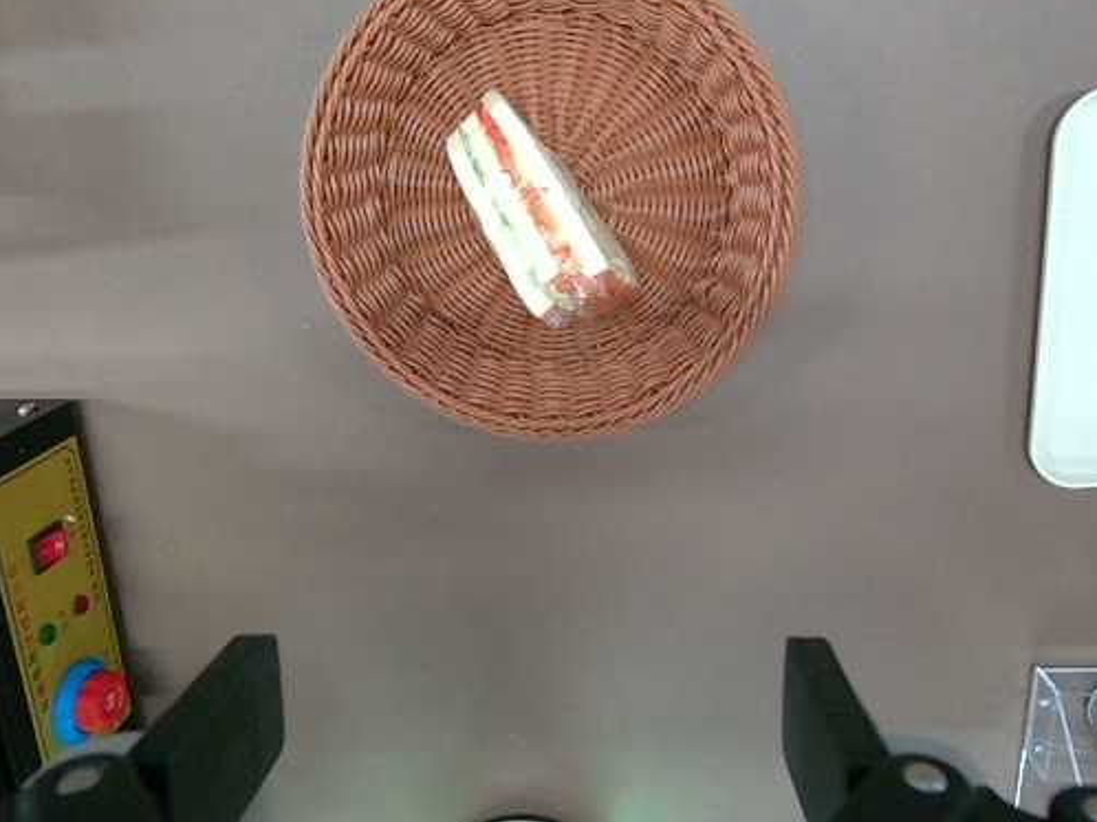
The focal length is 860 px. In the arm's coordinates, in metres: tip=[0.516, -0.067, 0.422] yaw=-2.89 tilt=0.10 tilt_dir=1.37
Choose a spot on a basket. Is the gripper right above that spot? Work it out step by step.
Basket: at (613, 49)
Going straight down, the gripper lands at: (608, 292)
Gap right in the image ≈ 0.004 m
Gap up in the image ≈ 0.151 m
Image right, in the arm's axes = (cos(yaw), sin(yaw)) = (cos(-2.89), sin(-2.89)) = (-0.969, -0.249)
Image up, in the arm's axes = (-sin(yaw), cos(yaw)) = (0.249, -0.969)
Move = gap right × image right + gap up × image up = 0.004 × (-0.969, -0.249) + 0.151 × (0.249, -0.969) = (0.034, -0.147) m
Target = tip + move = (0.516, -0.067) + (0.034, -0.147) = (0.550, -0.214) m
Distance to move = √(0.034² + (-0.147)²) = 0.151 m
Lined up (within 0.02 m)? 0.151 ≥ 0.02, so no
